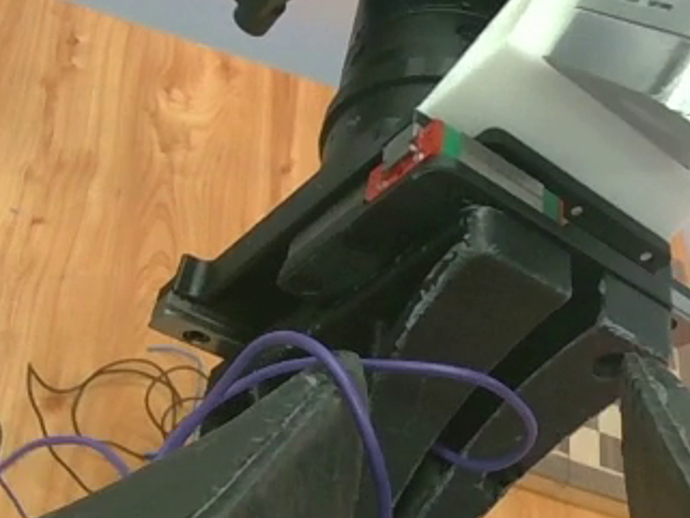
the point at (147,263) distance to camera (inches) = 26.5
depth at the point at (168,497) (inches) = 3.7
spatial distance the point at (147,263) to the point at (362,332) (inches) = 20.3
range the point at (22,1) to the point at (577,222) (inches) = 27.1
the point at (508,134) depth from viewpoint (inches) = 6.2
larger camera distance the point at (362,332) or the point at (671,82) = point at (362,332)
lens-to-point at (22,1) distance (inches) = 30.0
